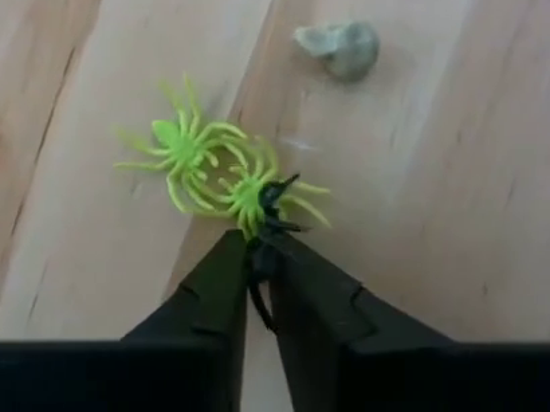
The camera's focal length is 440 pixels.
- how far do I still have to push forward to be even with the green spider located at column 189, row 138
Roughly is fine.
- 1 centimetre
- left or right for the green spider located at column 189, row 138
- left
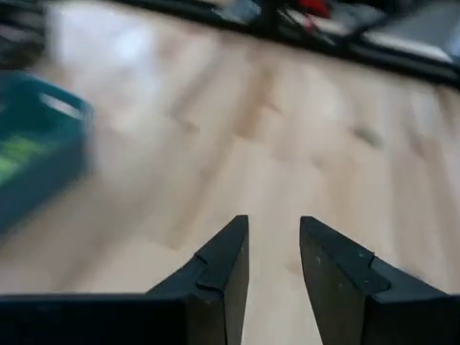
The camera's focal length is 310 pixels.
- how far do I still have to push forward to be even with the teal bin located at column 11, row 159
Roughly is fine.
- 16 centimetres
- left or right for the teal bin located at column 11, row 159
- left
